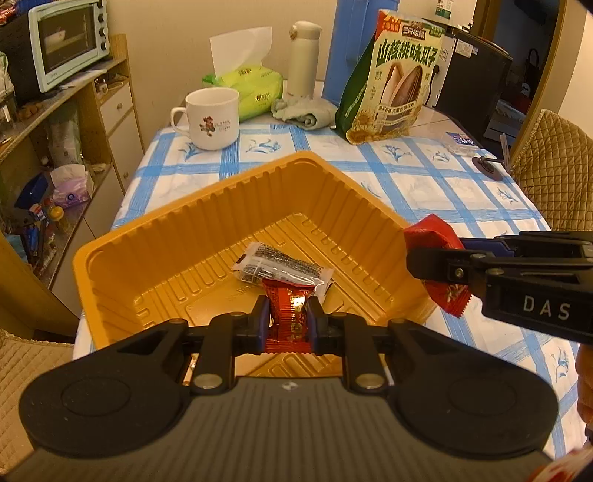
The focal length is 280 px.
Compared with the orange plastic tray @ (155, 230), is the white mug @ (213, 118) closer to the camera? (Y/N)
N

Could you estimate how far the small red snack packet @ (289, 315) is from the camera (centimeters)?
14.1

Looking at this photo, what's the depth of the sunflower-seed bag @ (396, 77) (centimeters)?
39.2

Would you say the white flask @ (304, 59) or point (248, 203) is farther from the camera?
white flask @ (304, 59)

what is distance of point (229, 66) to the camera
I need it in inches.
17.2

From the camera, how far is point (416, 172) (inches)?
17.0

